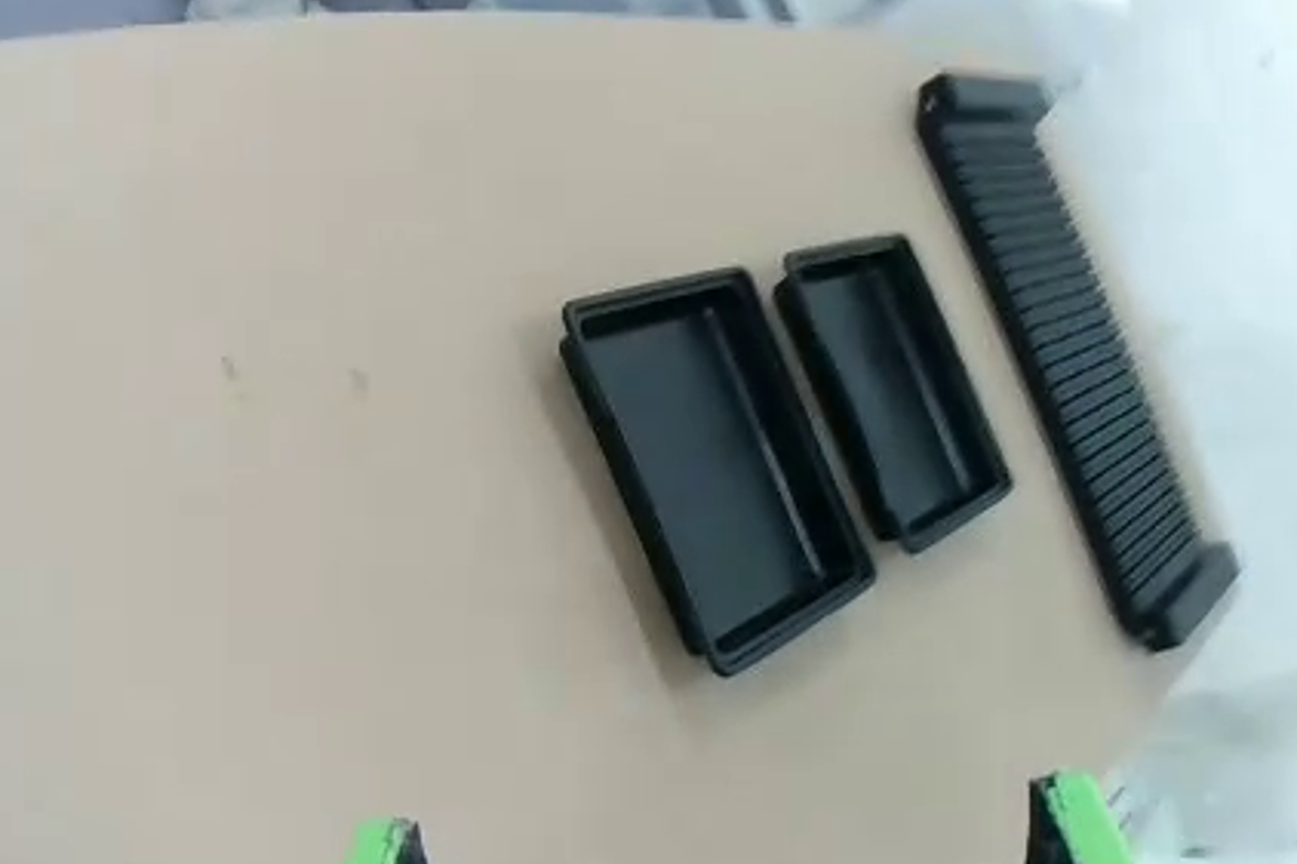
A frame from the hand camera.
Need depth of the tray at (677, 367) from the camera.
57.2cm
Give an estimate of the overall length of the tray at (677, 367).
18.8cm
